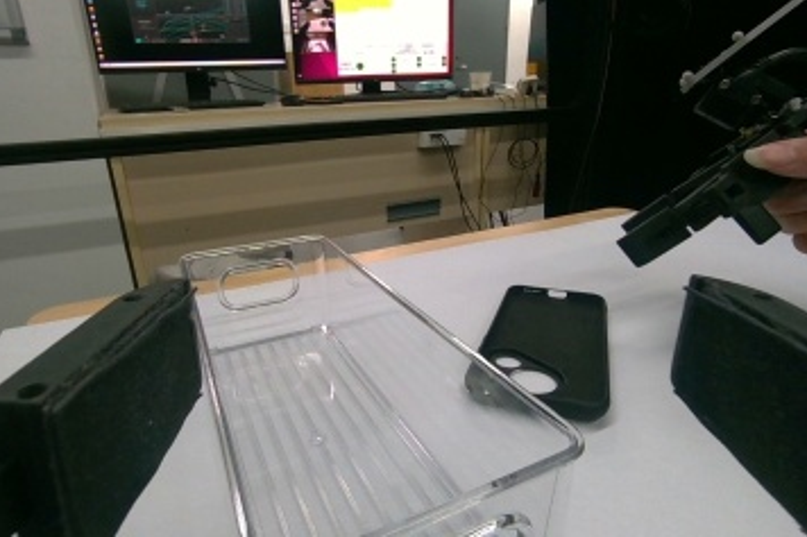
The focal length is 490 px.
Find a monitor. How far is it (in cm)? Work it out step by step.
Location: (368, 37)
Opposite edges: (293, 43), (452, 43)
Size in the image = 452 - 293 = 159 px
True size ≈ 58.6 cm
Distance = focal length · true size / size in the image = 490 · 58.6 / 159 = 180.6 cm
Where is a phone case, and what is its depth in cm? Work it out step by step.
Location: (545, 338)
Opposite edges: (482, 346), (606, 358)
Size in the image = √((606 - 482)² + (358 - 346)²) = 125 px
True size ≈ 8.0 cm
Distance = focal length · true size / size in the image = 490 · 8.0 / 125 = 31.4 cm
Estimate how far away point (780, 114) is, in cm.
29.6
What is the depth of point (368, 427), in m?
0.27
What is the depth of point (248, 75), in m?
1.91
